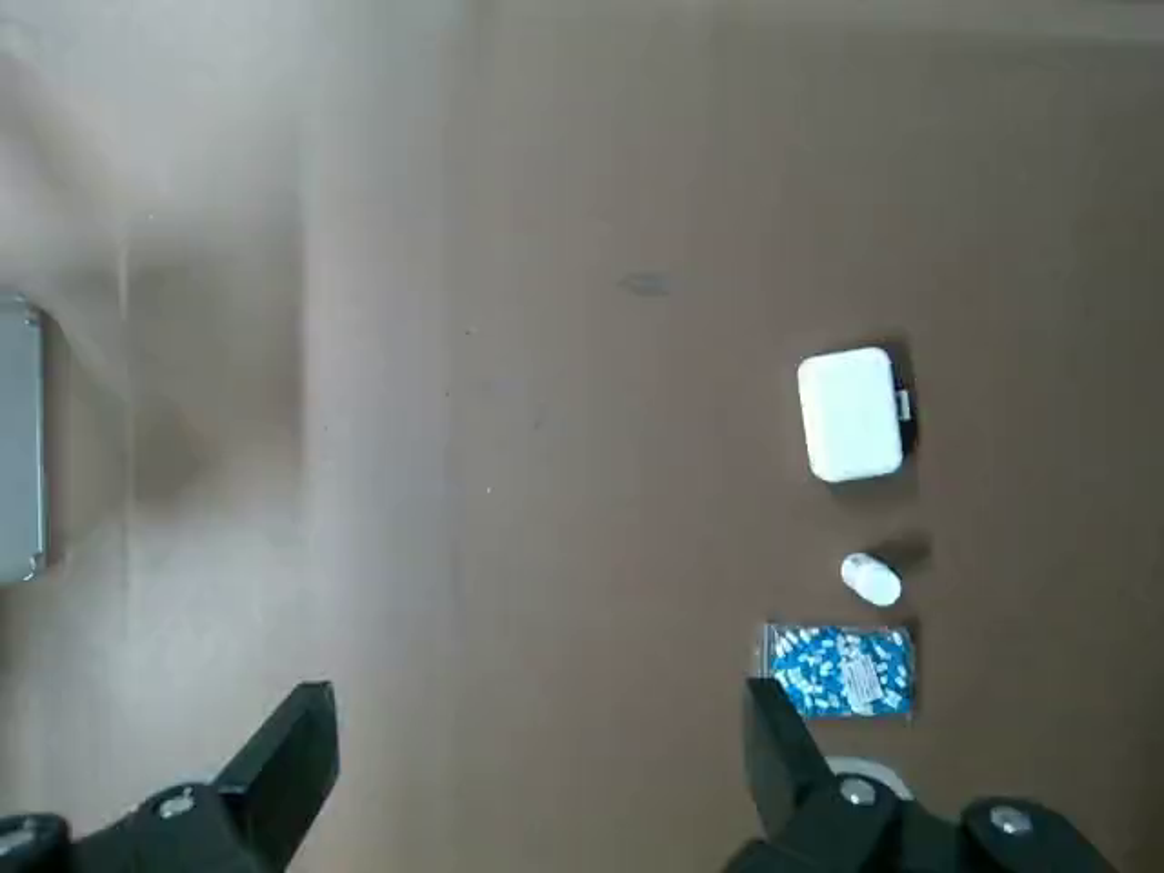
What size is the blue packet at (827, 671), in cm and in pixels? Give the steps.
True size ≈ 13.8 cm
Opposite edges: (761, 671), (913, 671)
Size in pixels = 913 − 761 = 152 px
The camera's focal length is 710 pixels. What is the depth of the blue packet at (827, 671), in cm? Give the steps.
Depth = focal length × true size ÷ size in pixels = 710 × 13.8 ÷ 152 = 64.5 cm
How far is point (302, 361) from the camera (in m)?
0.629
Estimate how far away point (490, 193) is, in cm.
61.6
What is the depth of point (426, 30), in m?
0.607
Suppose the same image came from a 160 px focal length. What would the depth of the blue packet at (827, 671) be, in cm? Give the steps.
Depth = focal length × true size ÷ size in pixels = 160 × 13.8 ÷ 152 = 14.5 cm
